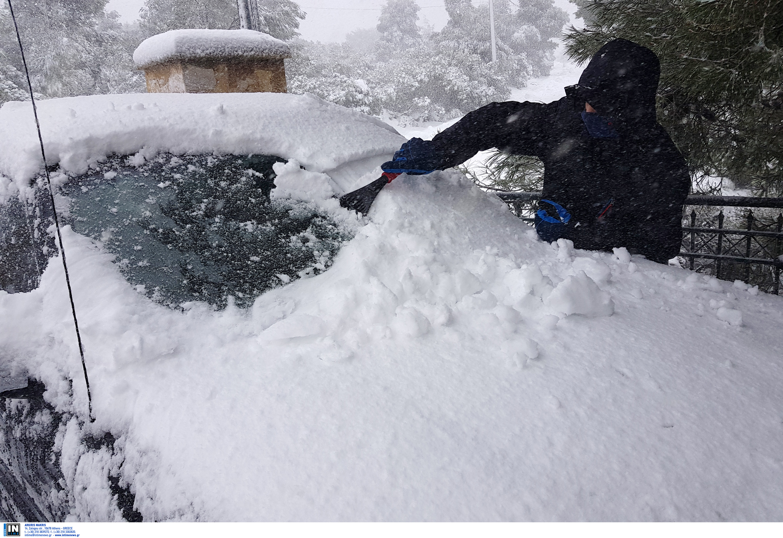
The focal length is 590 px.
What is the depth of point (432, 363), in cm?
136.2
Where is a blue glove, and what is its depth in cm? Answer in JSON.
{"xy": [412, 159], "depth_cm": 193.2}
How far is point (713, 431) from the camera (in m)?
1.243
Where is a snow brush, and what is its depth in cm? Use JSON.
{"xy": [366, 194], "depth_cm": 183.1}
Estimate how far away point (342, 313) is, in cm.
148.4
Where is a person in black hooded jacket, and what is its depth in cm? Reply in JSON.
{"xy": [583, 157], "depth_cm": 220.9}
